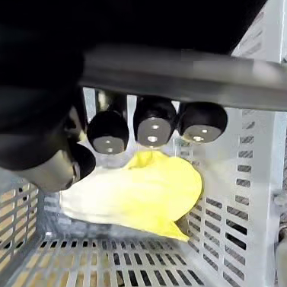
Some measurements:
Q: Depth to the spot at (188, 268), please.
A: About 29.0 cm.
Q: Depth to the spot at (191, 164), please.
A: About 34.5 cm.
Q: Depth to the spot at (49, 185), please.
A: About 9.3 cm.
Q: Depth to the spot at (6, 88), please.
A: About 4.9 cm.
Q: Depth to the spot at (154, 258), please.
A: About 30.3 cm.
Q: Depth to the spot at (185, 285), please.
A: About 26.1 cm.
